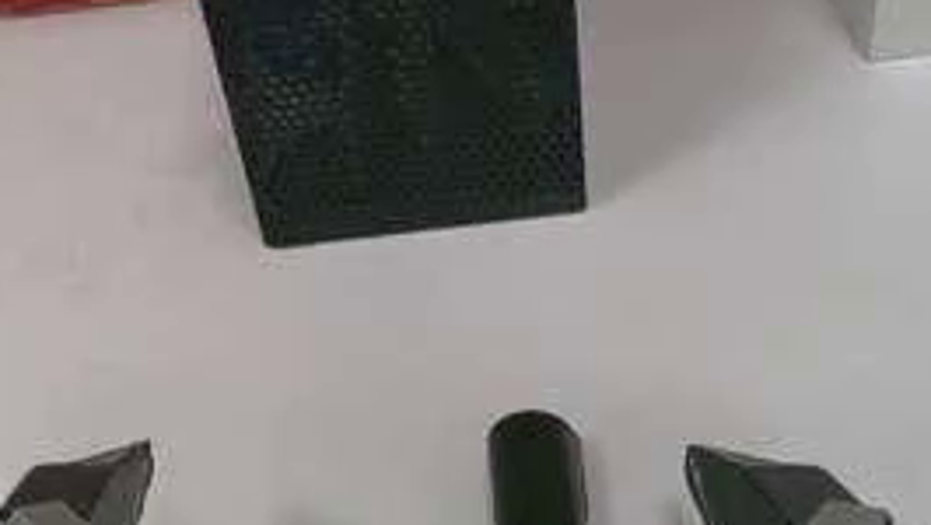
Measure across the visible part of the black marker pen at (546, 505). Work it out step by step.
Physical span ≈ 1.6 cm
Edge pixels: (491, 510), (586, 503)
Span in pixels = √((586 − 491)² + (510 − 503)²) = 95 px
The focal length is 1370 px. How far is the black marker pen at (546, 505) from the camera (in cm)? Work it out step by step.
Distance = focal length × physical span ÷ span in pixels = 1370 × 1.6 ÷ 95 = 23.1 cm
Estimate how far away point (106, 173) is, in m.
0.329
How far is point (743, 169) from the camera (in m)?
0.300
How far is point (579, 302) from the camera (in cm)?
27.8
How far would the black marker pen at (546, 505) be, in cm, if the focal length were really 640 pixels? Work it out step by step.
Distance = focal length × physical span ÷ span in pixels = 640 × 1.6 ÷ 95 = 10.8 cm
